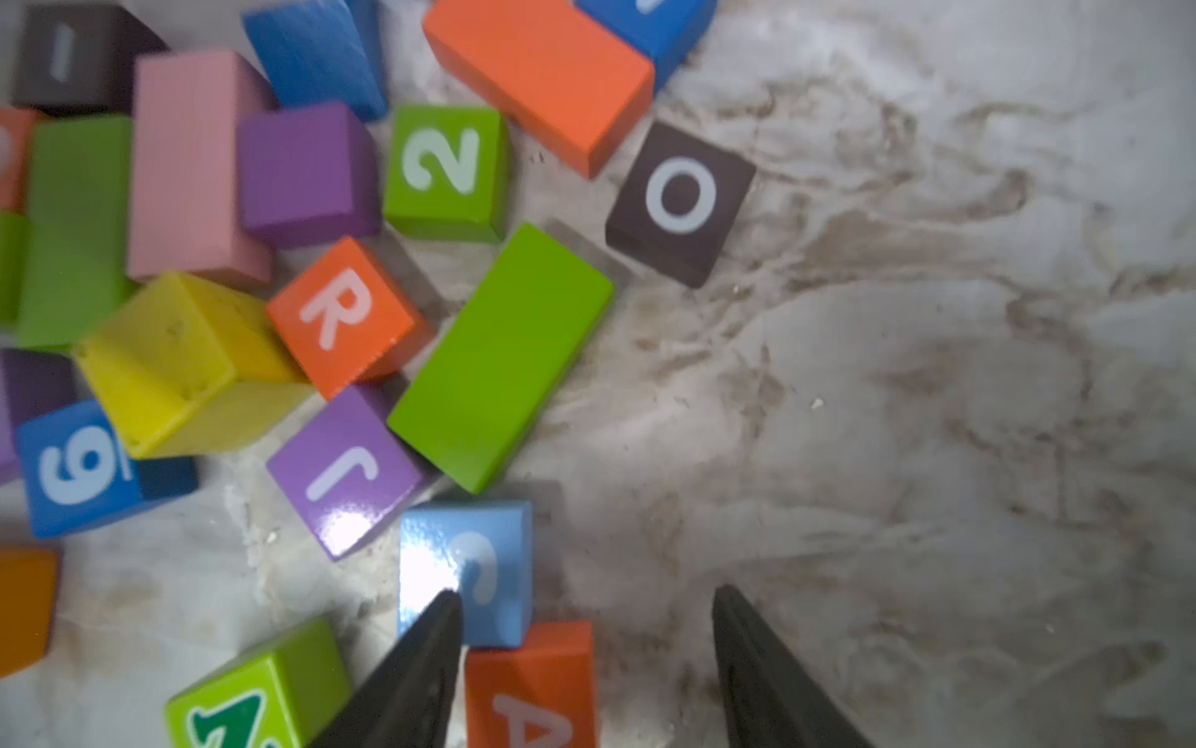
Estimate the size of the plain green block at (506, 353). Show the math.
Actual size ≈ 5.9 cm
Edges: (432, 462), (574, 255)
Apparent size = √((574 − 432)² + (462 − 255)²) = 251 px
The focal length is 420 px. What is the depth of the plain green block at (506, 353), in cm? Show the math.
Depth = focal length × actual size ÷ apparent size = 420 × 5.9 ÷ 251 = 9.9 cm
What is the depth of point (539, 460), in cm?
11.6
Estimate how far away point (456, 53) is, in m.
0.115
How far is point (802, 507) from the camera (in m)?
0.111
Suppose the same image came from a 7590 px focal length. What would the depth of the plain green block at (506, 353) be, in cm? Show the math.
Depth = focal length × actual size ÷ apparent size = 7590 × 5.9 ÷ 251 = 178.4 cm
